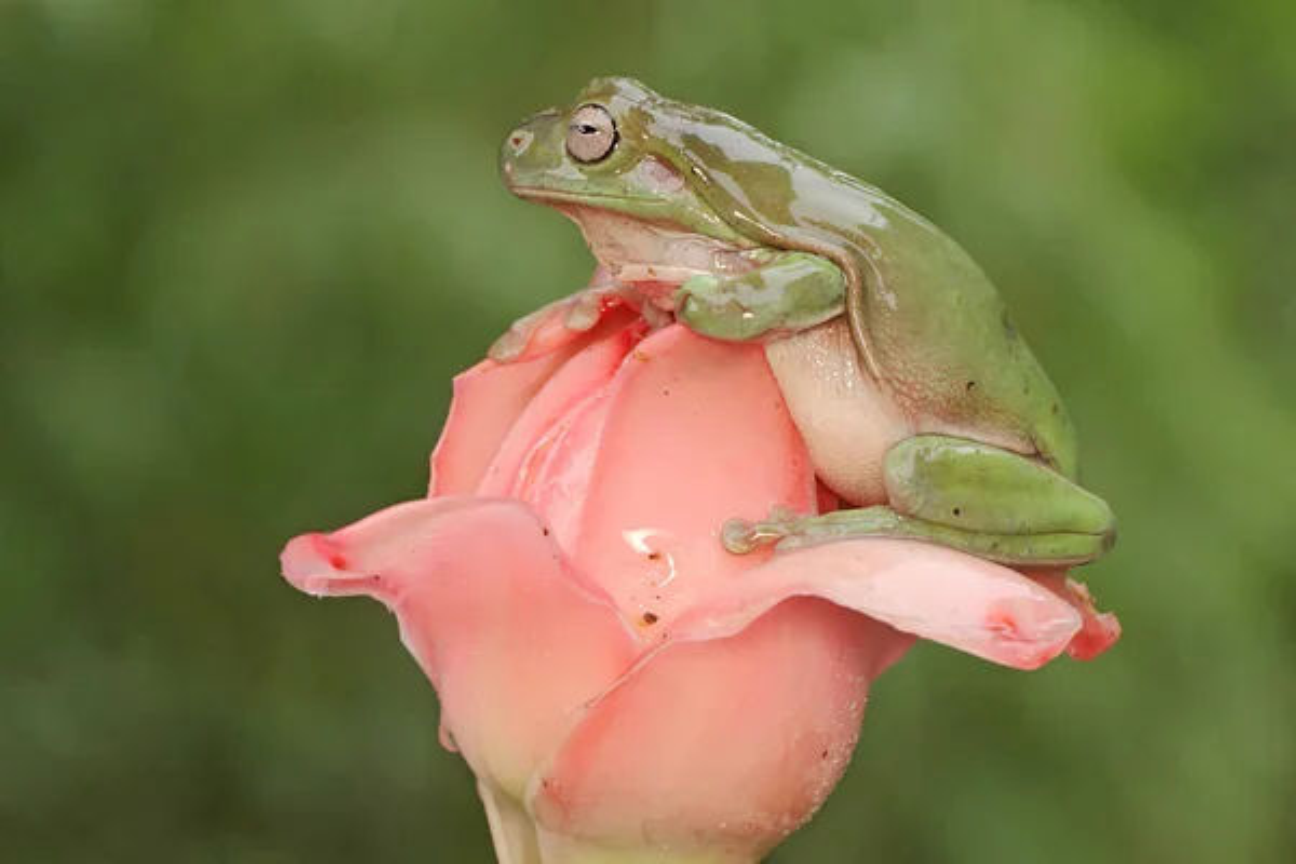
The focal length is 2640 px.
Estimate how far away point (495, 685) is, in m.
0.25
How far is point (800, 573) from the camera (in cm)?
23.8
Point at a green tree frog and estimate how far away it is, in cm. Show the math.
Location: (821, 325)
Edge pixels: (554, 109), (1102, 554)
Size in the image = sqrt((1102 - 554)**2 + (554 - 109)**2) = 706 px
Actual size ~ 7.4 cm
Distance from the camera = focal length * actual size / size in the image = 2640 * 7.4 / 706 = 27.7 cm
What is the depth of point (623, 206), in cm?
27.9
